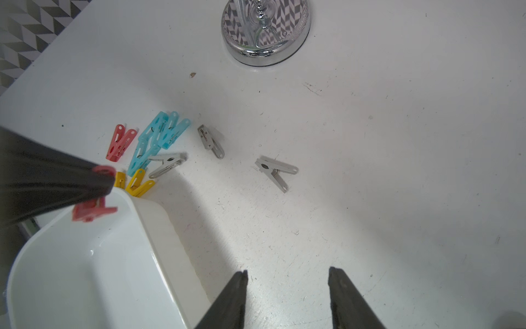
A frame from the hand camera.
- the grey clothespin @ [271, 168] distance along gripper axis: 17 centimeters
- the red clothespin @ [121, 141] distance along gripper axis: 22 centimeters
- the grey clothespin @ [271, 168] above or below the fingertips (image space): above
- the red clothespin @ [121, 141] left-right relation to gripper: left
